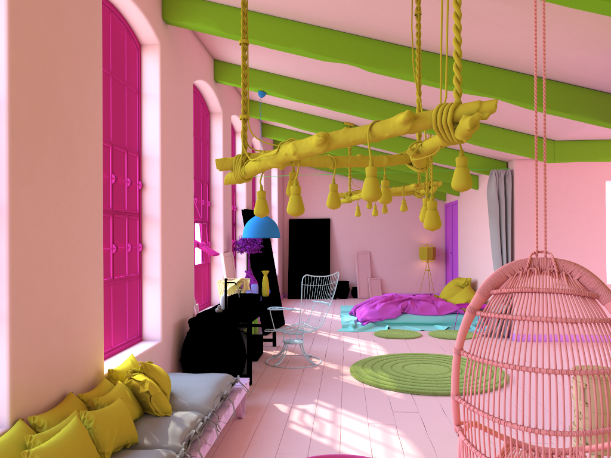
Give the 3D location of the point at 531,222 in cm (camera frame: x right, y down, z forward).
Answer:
(363, -20, 851)

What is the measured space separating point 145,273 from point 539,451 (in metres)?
3.70

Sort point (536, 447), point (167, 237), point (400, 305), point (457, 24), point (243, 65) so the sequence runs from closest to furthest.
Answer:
point (536, 447)
point (457, 24)
point (243, 65)
point (167, 237)
point (400, 305)

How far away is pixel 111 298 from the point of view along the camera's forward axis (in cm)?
452

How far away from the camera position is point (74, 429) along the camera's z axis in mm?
2712

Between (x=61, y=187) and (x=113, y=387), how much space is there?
4.61ft

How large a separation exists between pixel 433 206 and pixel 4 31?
2512 mm

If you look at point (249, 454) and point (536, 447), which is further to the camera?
point (249, 454)

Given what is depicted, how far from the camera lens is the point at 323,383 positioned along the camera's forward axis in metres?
6.16

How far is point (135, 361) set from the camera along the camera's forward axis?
165 inches

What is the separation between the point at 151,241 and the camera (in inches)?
202

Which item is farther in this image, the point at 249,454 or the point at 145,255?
the point at 145,255

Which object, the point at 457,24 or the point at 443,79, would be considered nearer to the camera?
the point at 457,24

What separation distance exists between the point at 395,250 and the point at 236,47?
928 cm

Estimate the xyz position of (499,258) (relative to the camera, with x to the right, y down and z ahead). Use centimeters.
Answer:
(317, 38, 862)

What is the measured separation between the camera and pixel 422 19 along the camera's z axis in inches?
170

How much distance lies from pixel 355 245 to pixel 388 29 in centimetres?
1027

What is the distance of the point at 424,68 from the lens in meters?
4.97

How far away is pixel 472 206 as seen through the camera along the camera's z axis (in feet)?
37.4

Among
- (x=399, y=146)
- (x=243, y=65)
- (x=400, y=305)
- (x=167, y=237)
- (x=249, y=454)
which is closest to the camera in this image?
(x=243, y=65)

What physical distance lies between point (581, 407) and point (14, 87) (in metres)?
3.88

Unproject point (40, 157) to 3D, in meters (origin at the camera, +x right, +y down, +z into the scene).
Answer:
(-1.55, -0.46, 3.11)

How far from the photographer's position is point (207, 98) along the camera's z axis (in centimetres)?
741
